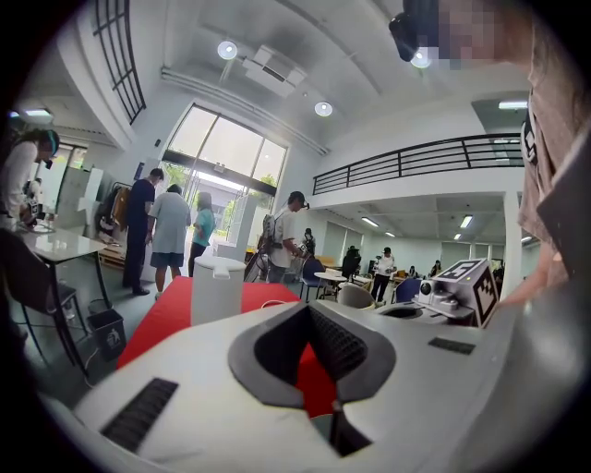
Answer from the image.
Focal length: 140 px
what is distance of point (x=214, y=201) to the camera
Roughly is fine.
327 centimetres

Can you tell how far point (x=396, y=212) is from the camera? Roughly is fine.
327 centimetres

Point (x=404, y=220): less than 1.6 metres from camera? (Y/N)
N

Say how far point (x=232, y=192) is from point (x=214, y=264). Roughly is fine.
385 centimetres

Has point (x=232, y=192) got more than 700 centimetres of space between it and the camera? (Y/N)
N

